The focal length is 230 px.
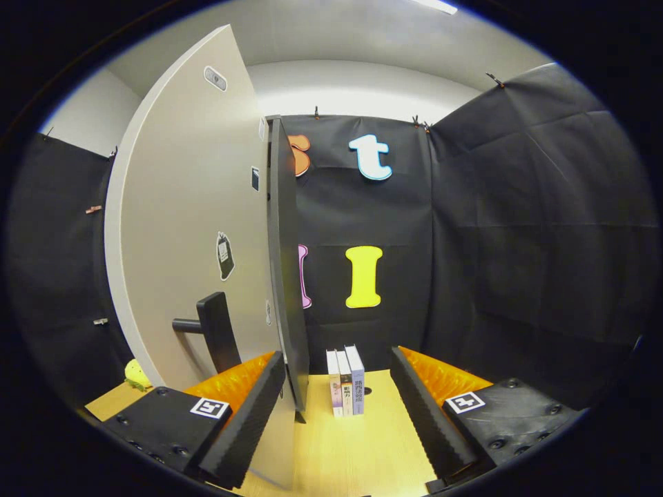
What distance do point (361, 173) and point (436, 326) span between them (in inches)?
36.37

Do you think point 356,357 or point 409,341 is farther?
point 409,341

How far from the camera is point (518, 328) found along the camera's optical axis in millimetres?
540

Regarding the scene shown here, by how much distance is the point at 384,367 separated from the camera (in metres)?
1.024

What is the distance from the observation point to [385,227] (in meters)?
1.001

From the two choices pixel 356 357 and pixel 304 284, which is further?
pixel 304 284

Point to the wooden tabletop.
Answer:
[358,449]

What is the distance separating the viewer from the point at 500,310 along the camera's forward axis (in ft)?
2.101

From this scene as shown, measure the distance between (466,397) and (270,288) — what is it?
403 mm

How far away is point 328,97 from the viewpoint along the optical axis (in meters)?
0.980

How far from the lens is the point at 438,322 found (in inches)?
38.13

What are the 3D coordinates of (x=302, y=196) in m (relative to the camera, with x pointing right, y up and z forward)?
(-0.124, 0.259, 0.950)

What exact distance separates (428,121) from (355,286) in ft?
3.745

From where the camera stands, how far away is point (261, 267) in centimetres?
37.5

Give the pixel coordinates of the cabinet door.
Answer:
(185, 228)

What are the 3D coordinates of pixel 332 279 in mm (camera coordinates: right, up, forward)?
(4, -156, 973)

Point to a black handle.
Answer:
(219, 330)

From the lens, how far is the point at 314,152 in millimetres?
954

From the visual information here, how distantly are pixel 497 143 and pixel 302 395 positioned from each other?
3.827ft
